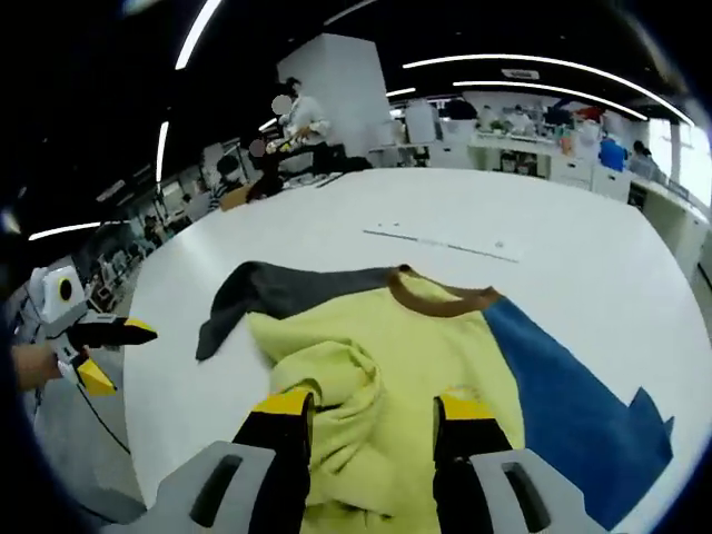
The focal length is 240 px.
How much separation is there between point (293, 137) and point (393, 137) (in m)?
1.321

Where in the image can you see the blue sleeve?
(567, 401)

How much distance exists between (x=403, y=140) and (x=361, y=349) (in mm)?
2558

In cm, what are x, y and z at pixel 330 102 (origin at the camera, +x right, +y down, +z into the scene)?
(-41.6, -206.9, 204.8)

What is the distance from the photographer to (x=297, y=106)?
1153mm

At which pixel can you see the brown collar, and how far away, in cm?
(438, 299), 25.1 cm

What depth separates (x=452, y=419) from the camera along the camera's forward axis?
7.9 cm

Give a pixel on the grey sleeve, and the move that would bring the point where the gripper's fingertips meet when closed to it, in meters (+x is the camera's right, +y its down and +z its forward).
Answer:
(278, 292), offset (-0.138, -0.047, 0.192)

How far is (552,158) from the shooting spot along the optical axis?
127.9 cm

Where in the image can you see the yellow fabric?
(368, 356)

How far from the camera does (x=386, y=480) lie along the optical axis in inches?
4.91

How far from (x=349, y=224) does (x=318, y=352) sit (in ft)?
1.228

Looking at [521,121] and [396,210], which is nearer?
[396,210]

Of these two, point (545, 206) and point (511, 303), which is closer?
point (511, 303)

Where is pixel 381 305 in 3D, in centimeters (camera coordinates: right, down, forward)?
(1.5, 2.2, 26.9)

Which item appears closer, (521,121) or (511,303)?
(511,303)

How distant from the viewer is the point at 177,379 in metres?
0.228

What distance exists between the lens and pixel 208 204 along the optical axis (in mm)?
1638

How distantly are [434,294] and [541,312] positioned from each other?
0.129m

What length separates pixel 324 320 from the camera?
0.270 meters

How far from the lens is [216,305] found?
11.75 inches
